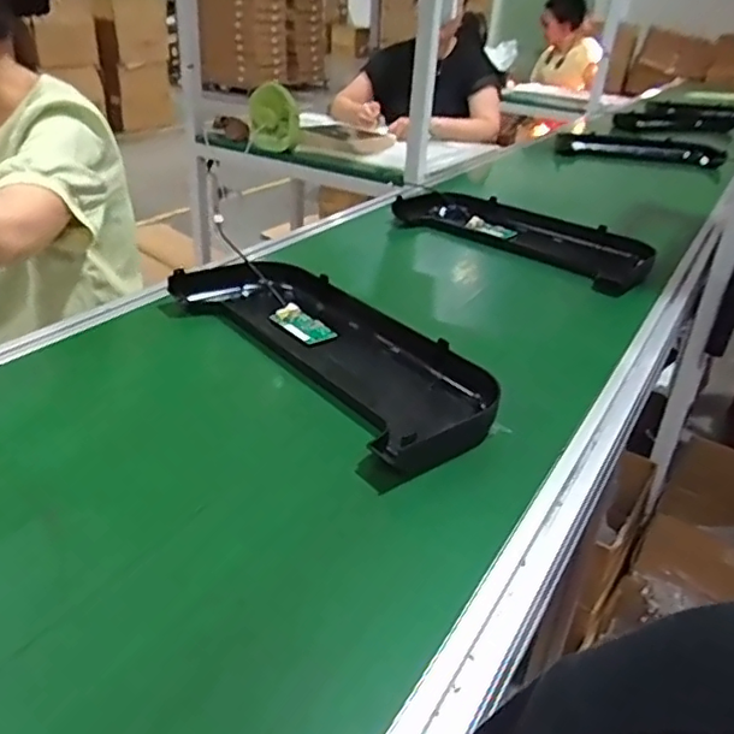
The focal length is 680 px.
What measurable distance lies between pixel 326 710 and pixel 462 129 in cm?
192.6

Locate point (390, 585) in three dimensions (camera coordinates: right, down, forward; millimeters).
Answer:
(22, 205, 634)

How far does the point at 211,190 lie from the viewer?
7.173ft

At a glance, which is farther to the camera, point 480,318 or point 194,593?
point 480,318

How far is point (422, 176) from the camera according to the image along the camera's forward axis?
5.669ft

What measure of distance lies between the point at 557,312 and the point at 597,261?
0.517 feet

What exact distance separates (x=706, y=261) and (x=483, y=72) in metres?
1.135

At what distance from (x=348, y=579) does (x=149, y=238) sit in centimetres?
233.4

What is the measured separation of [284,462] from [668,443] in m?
1.034

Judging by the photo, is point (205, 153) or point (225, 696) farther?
point (205, 153)

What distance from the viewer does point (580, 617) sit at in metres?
1.342

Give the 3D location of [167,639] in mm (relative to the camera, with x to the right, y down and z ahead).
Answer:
(-173, 236, 587)

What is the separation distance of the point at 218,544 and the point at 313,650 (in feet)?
0.423

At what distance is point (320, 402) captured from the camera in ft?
2.495

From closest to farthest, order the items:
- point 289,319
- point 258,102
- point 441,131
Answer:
point 289,319 → point 258,102 → point 441,131

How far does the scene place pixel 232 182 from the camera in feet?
7.032

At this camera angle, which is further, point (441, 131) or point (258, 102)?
point (441, 131)

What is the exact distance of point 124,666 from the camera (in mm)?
569

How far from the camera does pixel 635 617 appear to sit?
142.9cm

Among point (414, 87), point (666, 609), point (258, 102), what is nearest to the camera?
point (666, 609)

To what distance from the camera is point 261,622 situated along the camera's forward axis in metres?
0.606

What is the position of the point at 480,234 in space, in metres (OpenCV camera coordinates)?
(0.225, -0.263, 1.340)

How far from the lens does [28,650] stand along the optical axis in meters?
0.548
